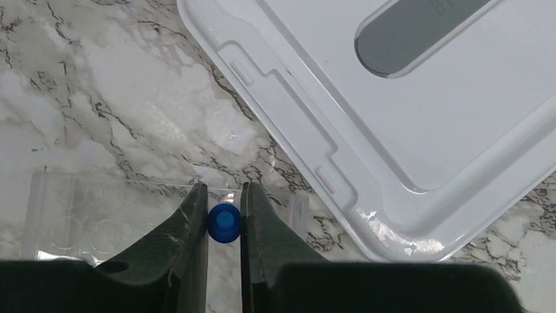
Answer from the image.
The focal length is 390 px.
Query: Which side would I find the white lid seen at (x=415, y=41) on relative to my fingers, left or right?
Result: right
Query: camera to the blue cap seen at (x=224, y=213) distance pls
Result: about 12.3 centimetres
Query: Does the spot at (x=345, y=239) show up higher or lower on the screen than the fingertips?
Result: lower
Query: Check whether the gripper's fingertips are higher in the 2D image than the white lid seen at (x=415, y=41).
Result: no
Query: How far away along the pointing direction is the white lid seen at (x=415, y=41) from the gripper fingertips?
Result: about 9.6 centimetres
